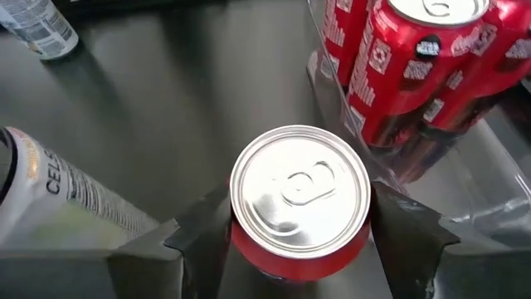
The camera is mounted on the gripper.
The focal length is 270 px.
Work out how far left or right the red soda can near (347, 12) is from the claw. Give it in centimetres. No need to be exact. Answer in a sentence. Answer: That's 5 cm right.
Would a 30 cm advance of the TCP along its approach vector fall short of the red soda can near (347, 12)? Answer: Nope.
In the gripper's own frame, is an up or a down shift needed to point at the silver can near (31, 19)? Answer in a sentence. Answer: For pointing at the silver can near (31, 19), the required vertical shift in the tool frame is up.
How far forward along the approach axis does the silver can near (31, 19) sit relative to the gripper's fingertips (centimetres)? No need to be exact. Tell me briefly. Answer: Roughly 23 cm ahead of the tips.
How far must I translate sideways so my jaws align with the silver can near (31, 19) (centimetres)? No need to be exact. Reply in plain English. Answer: 27 cm left to line up with the silver can near (31, 19).
